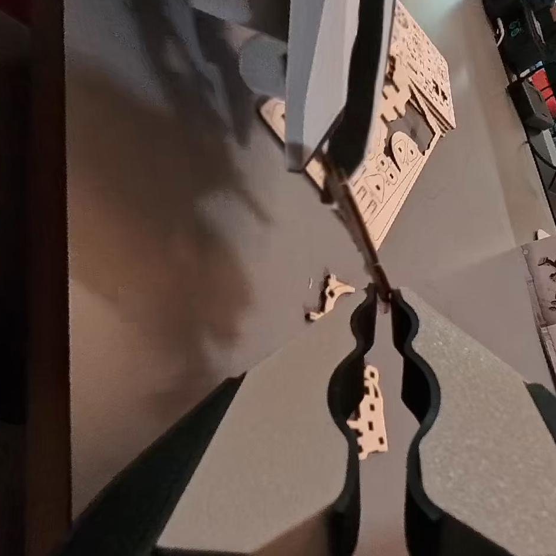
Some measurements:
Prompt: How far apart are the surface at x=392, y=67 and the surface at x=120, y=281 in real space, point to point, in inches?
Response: 10.7 inches.

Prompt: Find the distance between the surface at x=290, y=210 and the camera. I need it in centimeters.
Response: 23.0 centimeters.

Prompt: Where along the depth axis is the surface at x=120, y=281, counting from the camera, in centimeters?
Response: 16.2 centimeters.

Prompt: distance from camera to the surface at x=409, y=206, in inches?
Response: 12.3 inches.

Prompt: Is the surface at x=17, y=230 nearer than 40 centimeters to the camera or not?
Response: Yep.

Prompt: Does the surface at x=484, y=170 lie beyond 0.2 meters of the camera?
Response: Yep.

